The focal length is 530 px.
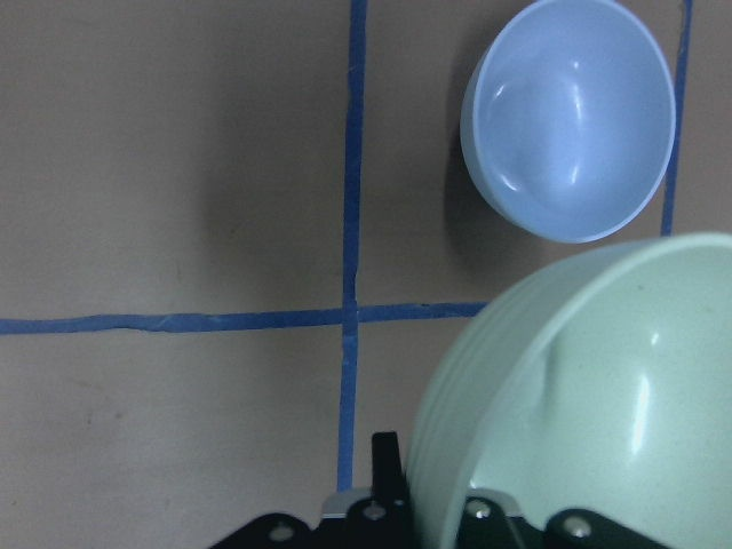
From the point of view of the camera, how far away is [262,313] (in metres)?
0.31

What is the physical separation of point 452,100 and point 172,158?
171mm

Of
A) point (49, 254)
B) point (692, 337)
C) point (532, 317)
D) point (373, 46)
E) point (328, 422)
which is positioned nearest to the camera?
point (532, 317)

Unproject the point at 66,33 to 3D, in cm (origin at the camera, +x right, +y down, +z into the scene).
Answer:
(-15.2, -12.2, 26.6)

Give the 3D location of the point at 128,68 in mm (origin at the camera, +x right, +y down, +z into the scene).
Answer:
(-125, -109, 276)

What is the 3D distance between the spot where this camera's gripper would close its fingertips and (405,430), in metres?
0.20

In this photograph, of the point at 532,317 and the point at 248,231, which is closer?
the point at 532,317

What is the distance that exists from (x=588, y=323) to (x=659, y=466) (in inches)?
2.07

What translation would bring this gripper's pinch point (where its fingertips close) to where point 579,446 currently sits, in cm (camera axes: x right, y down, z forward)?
(5.1, -0.6, 0.1)

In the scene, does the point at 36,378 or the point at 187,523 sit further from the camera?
the point at 187,523

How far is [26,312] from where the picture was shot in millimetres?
276

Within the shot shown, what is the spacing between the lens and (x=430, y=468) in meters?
0.11

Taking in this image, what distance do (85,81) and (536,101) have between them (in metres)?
0.26

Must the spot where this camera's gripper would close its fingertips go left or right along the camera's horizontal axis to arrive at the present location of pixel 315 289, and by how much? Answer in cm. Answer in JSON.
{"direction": "left", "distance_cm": 4.5}

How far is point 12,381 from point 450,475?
0.27 meters

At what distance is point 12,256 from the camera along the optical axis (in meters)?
0.27

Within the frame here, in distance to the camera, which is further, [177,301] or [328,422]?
[328,422]

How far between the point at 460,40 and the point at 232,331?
22.4cm

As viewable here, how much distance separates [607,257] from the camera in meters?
0.11

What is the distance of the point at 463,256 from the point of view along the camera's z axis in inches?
13.68

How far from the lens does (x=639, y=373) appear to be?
158mm

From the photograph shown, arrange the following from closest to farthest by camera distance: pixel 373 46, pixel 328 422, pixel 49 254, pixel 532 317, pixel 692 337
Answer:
1. pixel 532 317
2. pixel 692 337
3. pixel 49 254
4. pixel 373 46
5. pixel 328 422

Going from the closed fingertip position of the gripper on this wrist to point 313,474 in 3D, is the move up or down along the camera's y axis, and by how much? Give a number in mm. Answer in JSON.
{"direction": "down", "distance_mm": 68}

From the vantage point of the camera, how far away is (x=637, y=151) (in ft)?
1.08

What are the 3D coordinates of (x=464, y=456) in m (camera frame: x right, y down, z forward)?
(0.018, 0.033, 0.098)

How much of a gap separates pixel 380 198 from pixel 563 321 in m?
0.23

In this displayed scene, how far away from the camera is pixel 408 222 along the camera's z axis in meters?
0.33
